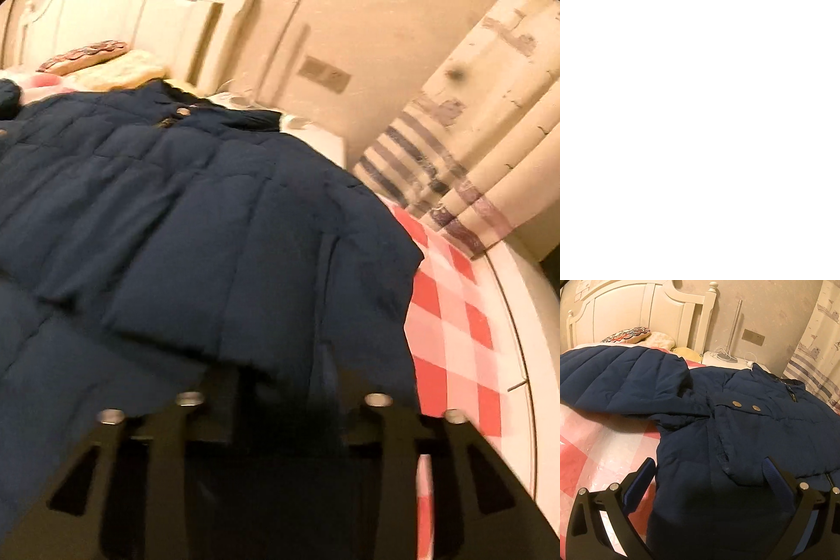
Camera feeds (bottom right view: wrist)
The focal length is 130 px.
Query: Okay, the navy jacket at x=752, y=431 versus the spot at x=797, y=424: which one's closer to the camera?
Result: the navy jacket at x=752, y=431
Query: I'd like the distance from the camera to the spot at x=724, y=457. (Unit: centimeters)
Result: approx. 11.2 cm
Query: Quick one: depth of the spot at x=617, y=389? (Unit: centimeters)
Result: approx. 14.4 cm
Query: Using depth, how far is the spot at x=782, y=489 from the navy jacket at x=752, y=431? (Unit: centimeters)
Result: approx. 7.5 cm
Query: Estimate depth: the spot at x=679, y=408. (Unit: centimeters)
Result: approx. 14.3 cm
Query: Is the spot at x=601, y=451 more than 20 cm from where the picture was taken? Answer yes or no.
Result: no
